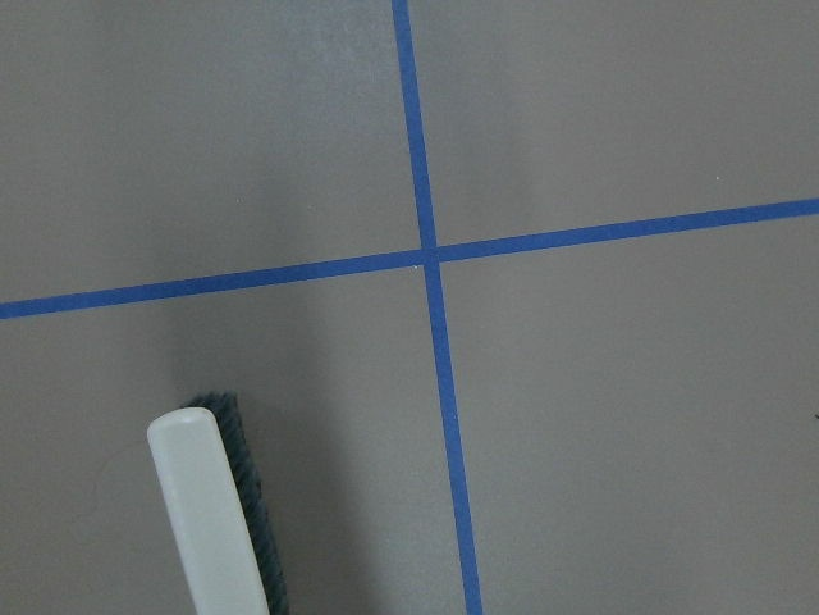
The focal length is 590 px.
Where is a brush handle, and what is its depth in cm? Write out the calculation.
Position in the image: (197, 483)
Edges: (171, 526), (240, 507)
Span in the image = sqrt((240 - 171)**2 + (526 - 507)**2) = 72 px
Real span ~ 3.8 cm
Distance = focal length * real span / span in the image = 590 * 3.8 / 72 = 31.1 cm
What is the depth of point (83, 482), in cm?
37.3
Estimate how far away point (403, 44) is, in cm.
37.1
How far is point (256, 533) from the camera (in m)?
0.363
